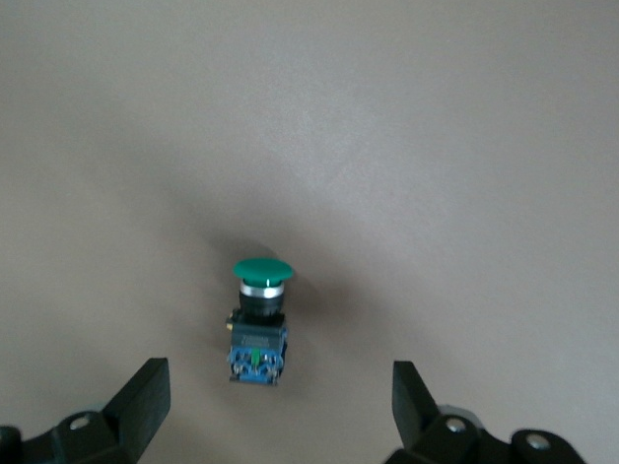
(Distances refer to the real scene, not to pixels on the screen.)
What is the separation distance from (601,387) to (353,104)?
26.4 cm

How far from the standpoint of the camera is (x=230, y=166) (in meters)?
0.261

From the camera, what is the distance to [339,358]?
271mm

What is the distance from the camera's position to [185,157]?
0.262 meters

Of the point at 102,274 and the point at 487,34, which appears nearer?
the point at 487,34

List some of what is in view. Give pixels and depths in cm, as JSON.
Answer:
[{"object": "button", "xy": [260, 319], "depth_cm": 24.6}]

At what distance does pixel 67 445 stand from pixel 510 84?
11.47 inches

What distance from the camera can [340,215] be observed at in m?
0.262

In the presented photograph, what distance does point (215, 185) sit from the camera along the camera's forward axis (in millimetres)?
263

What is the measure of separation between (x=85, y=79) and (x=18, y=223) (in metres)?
0.113

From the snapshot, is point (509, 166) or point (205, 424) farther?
point (205, 424)

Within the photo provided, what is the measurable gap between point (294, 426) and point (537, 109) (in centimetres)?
27.8

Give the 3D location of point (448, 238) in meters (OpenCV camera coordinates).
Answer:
(0.096, 0.005, 0.261)

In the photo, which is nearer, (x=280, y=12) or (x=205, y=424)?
(x=280, y=12)

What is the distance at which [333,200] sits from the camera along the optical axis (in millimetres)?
261

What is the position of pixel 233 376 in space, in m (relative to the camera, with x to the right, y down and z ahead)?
(-0.050, 0.095, 0.249)

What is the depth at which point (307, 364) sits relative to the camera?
0.895 feet

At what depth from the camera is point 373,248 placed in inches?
10.37
